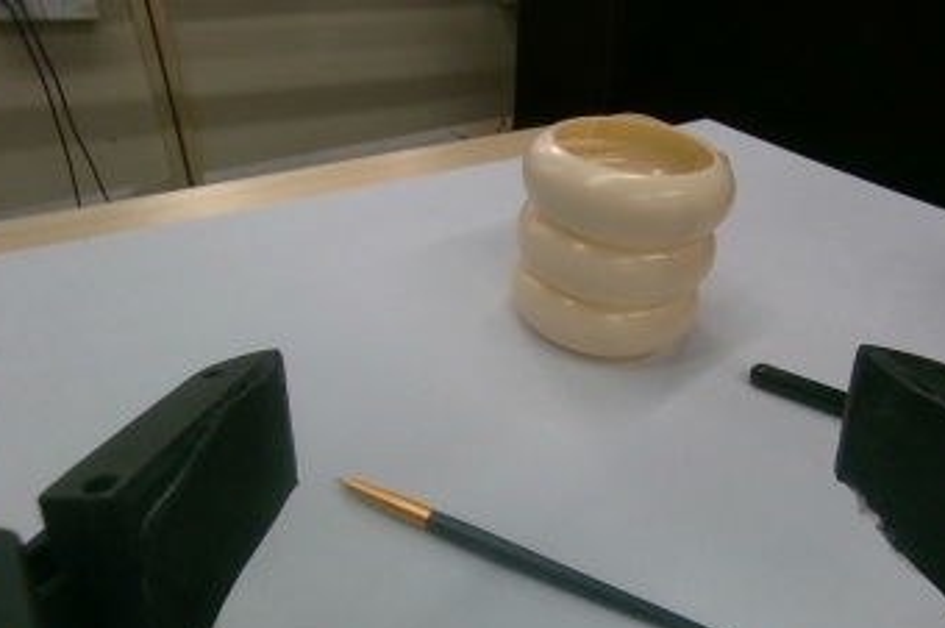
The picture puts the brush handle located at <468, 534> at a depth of 21.6 centimeters.
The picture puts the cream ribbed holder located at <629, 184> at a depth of 25.6 centimeters.
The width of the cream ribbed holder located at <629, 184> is 9.7 centimeters.
